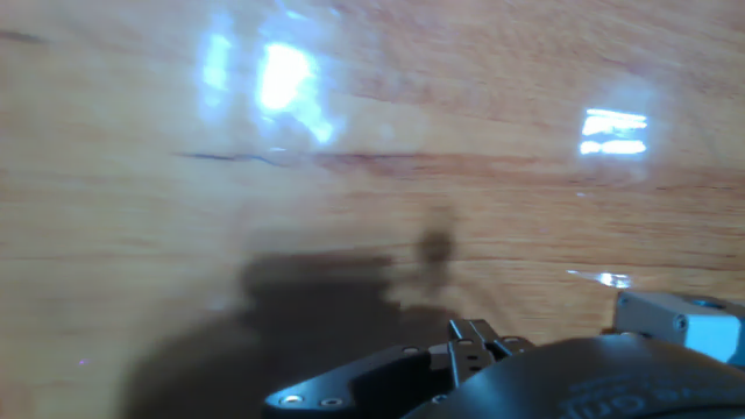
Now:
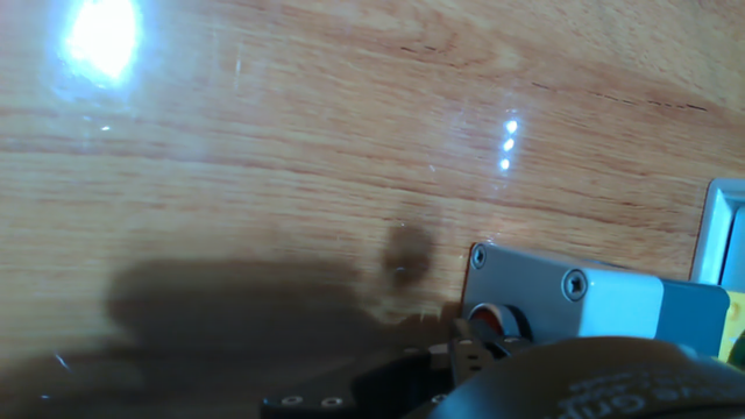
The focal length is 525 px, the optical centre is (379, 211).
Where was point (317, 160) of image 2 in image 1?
[523, 251]
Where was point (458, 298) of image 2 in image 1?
[610, 327]
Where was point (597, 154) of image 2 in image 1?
[705, 226]
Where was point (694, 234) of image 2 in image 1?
out of view
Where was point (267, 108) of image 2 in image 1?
[495, 227]
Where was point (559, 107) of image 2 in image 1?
[675, 200]
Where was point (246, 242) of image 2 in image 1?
[487, 300]
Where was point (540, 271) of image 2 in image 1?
[664, 316]
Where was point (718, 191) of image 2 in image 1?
out of view
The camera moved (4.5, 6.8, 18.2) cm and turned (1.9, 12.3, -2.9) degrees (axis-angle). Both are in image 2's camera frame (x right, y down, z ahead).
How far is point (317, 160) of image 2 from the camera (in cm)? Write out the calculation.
Match in image 1: (523, 251)
Lens distortion: small
Without the rotation = (523, 251) rotated by (-1.9, -12.3, 2.9) degrees = (405, 271)
Shift in y = 271 - 160 = 111 px
Pixels from centre = 271 - 211 = 60 px
Depth = (focal length * move down - pixels from centre * move ahead) / shift = (525 * 6.8 - 60 * 18.2) / 111 = (3570 - 1092) / 111 = 2478 / 111 = 22.3 cm
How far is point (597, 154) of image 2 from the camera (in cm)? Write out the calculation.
Match in image 1: (705, 226)
Lens distortion: small
Without the rotation = (705, 226) rotated by (-1.9, -12.3, 2.9) degrees = (564, 253)
Shift in y = 253 - 154 = 99 px
Pixels from centre = 253 - 211 = 42 px
Depth = (focal length * move down - pixels from centre * move ahead) / shift = (525 * 6.8 - 42 * 18.2) / 99 = (3570 - 764.4) / 99 = 2805.6 / 99 = 28.3 cm
